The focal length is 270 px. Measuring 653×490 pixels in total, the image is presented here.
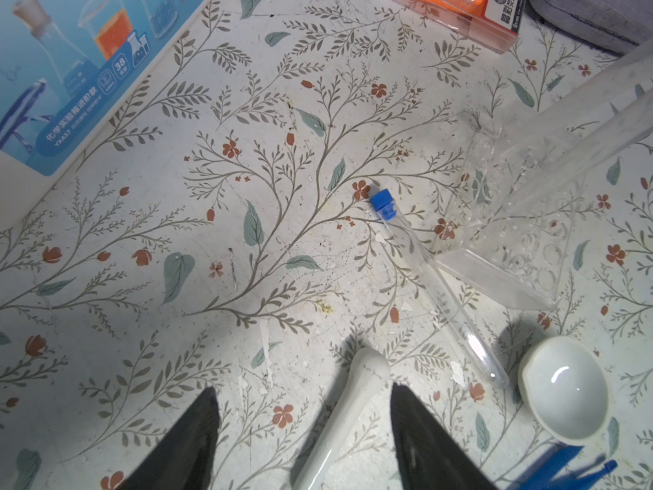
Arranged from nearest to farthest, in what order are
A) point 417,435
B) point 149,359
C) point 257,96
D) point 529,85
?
point 417,435
point 149,359
point 257,96
point 529,85

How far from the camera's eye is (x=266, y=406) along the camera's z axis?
17.9 centimetres

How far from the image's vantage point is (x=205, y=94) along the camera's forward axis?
21.0 cm

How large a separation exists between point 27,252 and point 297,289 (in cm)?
17.9

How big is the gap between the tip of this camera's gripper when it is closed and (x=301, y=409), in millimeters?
105

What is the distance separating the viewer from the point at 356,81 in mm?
243

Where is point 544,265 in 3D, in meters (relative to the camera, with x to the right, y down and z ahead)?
(0.181, 0.016, 0.247)

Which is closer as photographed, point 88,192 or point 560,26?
point 88,192

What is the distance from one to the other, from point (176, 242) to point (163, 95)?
110mm

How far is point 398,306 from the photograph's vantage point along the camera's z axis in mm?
213

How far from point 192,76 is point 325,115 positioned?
110 mm

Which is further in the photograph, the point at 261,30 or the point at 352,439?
the point at 261,30

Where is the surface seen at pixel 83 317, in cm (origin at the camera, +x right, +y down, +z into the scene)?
(-15.7, 4.3, 16.4)

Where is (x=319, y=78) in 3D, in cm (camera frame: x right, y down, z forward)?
(-0.7, -13.3, 23.5)

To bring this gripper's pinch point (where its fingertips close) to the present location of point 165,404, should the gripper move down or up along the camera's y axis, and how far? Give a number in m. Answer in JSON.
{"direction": "down", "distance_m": 0.043}

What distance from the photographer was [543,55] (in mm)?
296

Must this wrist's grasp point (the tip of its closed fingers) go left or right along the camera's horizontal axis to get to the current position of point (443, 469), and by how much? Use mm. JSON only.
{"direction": "right", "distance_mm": 34}

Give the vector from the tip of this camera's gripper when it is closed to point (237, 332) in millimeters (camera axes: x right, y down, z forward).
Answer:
(-53, 5, 90)

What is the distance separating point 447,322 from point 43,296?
27.9 cm

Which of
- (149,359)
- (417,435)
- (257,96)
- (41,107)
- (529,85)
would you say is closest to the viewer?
(417,435)

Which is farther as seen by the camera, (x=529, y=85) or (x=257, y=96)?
(x=529, y=85)

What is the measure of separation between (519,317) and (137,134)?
0.323 metres

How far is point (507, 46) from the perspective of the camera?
277mm

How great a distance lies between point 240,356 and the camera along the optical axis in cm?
18.1

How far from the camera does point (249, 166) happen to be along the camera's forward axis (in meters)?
0.207

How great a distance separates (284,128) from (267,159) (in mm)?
29

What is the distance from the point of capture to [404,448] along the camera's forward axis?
0.085 metres
